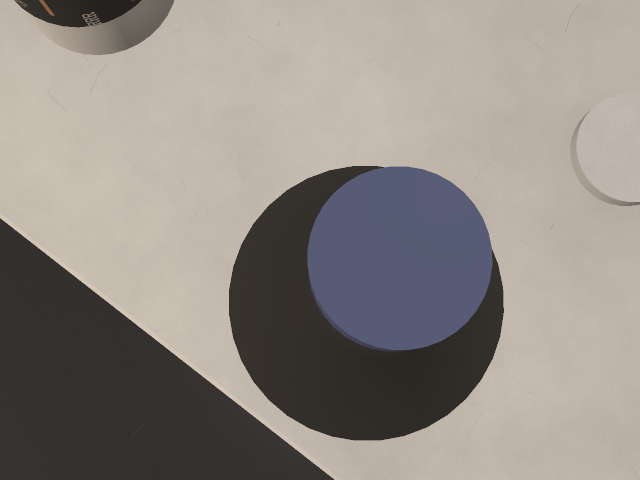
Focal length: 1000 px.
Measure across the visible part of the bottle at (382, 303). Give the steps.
Real size ≈ 7.4 cm
Edge pixels: (229, 303), (503, 303)
Size in pixels = 503 − 229 = 274 px
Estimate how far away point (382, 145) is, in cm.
47.2
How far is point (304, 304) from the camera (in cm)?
22.7
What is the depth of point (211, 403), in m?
1.124
